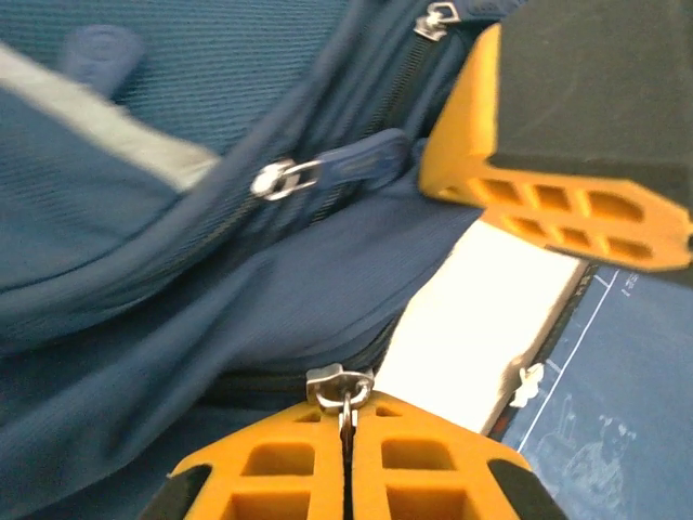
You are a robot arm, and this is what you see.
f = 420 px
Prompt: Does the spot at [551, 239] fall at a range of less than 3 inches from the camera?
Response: Nope

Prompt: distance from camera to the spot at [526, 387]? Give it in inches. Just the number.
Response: 6.9

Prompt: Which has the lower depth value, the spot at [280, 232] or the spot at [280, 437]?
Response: spot at [280, 437]

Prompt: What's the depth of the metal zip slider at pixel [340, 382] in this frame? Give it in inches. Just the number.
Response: 3.5

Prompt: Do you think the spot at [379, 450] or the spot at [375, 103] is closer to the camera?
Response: spot at [379, 450]

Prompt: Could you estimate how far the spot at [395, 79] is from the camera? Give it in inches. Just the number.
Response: 5.0

